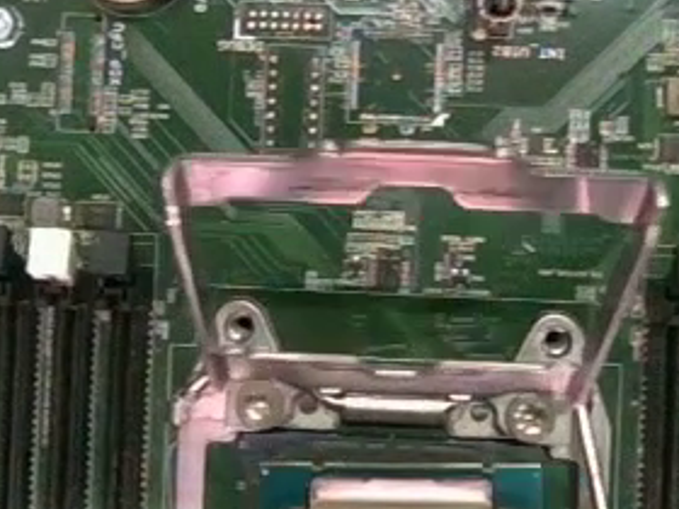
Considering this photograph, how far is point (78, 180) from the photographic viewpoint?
17.3cm

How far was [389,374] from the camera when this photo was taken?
16.7 centimetres

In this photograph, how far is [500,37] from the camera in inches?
6.67

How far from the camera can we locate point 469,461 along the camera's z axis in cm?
15.7

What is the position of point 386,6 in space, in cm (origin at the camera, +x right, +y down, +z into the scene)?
(0.9, -4.5, 17.0)

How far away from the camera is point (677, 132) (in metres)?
0.17

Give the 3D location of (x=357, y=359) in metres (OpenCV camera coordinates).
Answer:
(0.003, 0.018, 0.170)

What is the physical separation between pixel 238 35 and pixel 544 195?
0.06 m

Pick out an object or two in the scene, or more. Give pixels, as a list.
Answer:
- cpu cover (408,180)

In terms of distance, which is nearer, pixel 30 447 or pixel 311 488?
pixel 311 488

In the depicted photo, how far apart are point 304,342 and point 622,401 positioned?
5.7 centimetres

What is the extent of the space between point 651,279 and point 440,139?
0.147 ft

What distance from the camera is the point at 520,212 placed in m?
0.17

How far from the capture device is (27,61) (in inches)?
6.81

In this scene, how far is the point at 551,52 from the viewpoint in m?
0.17

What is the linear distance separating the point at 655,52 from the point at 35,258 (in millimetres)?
113
